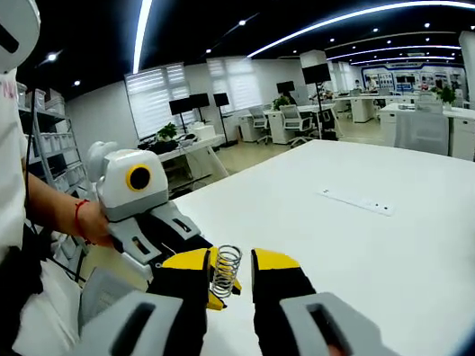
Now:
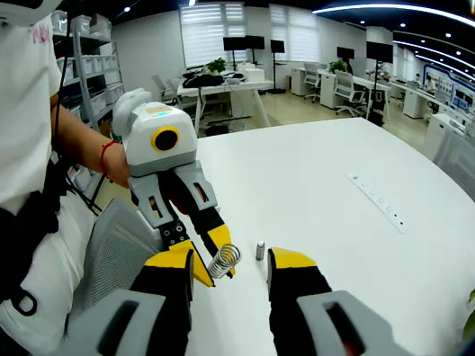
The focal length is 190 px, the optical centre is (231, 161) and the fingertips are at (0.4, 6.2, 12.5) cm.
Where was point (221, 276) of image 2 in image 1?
[228, 294]
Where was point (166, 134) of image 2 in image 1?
[139, 172]
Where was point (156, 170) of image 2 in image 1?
[133, 213]
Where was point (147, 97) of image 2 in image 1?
[115, 145]
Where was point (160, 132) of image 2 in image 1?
[134, 170]
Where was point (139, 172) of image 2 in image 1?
[118, 215]
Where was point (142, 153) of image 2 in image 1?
[119, 194]
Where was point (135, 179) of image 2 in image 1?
[114, 224]
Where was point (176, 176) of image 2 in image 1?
[154, 217]
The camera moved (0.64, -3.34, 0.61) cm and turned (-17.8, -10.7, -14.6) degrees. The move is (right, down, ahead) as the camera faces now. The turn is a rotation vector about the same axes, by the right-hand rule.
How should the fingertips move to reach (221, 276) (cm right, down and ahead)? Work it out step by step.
In image 1: (228, 294)
Lens distortion: too large to triangulate
Depth by eye ~ 13.9 cm
Right of the camera ~ -0.8 cm
Down from the camera ~ 9.7 cm
From the fingertips = (right, down, depth) - fingertips = (-0.8, 9.7, 13.9) - (0.4, 6.2, 12.5) = (-1.2, 3.5, 1.4) cm
Between the fingers? no
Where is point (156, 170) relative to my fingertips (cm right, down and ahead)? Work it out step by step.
In image 1: (133, 213)
Lens distortion: too large to triangulate
Depth by eye ~ 18.8 cm
Right of the camera ~ -7.9 cm
Down from the camera ~ 0.9 cm
From the fingertips = (right, down, depth) - fingertips = (-7.9, 0.9, 18.8) - (0.4, 6.2, 12.5) = (-8.3, -5.3, 6.3) cm
Between the fingers? no
